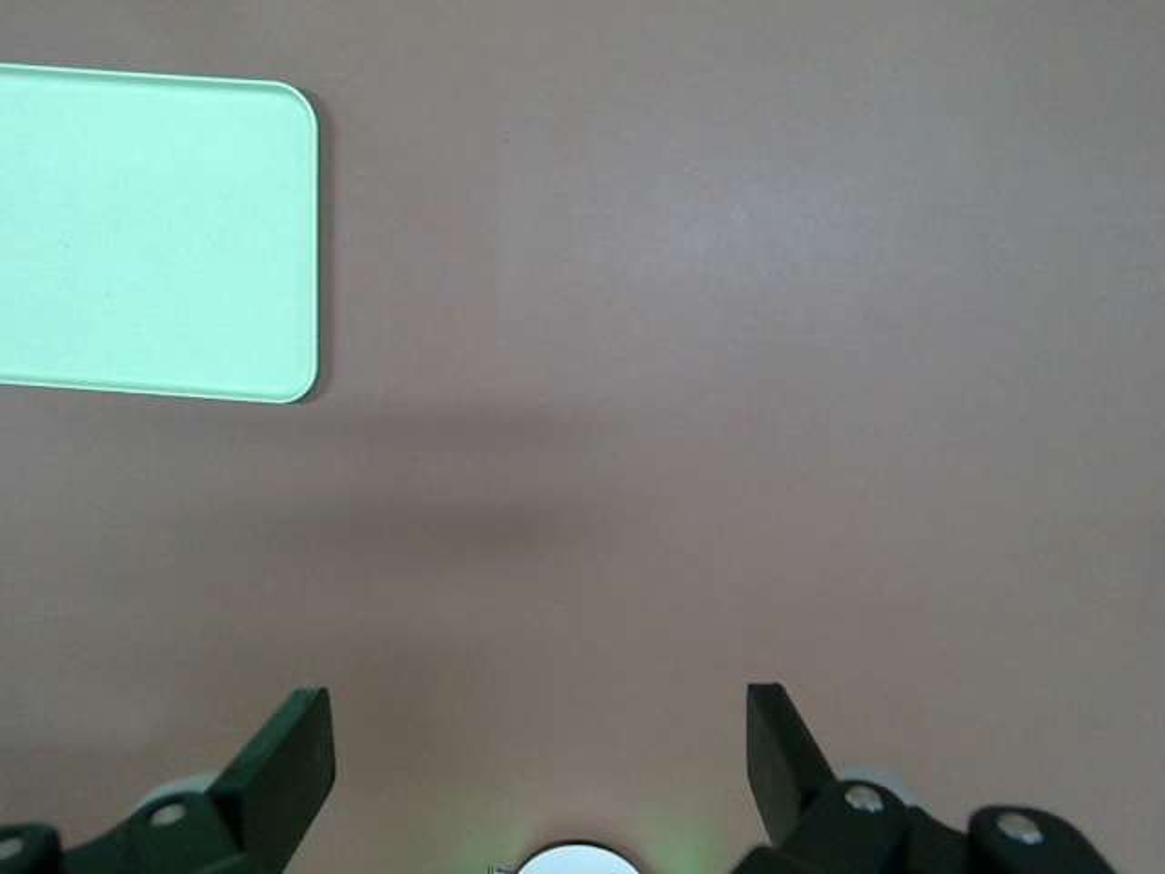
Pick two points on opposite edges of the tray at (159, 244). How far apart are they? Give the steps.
Physical size ≈ 26.7 cm
Edge pixels: (153, 392), (162, 76)
Size in the image = √((162 - 153)² + (392 - 76)²) = 316 px
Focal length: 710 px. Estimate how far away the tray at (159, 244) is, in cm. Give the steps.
Distance = focal length × physical size / size in the image = 710 × 26.7 / 316 = 60.0 cm
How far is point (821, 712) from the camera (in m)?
0.656
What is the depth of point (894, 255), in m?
0.581
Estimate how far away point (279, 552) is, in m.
0.652
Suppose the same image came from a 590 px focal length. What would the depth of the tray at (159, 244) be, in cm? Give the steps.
Distance = focal length × physical size / size in the image = 590 × 26.7 / 316 = 49.9 cm
